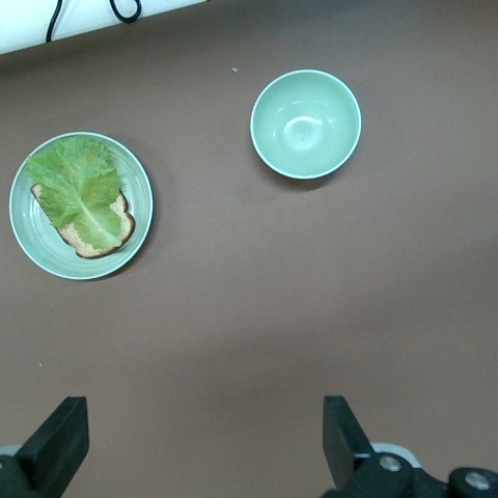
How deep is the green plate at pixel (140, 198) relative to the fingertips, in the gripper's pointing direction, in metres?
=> 0.399 m.
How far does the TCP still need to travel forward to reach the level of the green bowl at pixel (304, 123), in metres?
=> 0.388 m.
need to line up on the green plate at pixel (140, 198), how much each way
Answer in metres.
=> 0.116 m to the left / 0.103 m up.
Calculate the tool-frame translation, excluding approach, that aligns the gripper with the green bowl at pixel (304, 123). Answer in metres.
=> 0.106 m to the right / 0.201 m up.
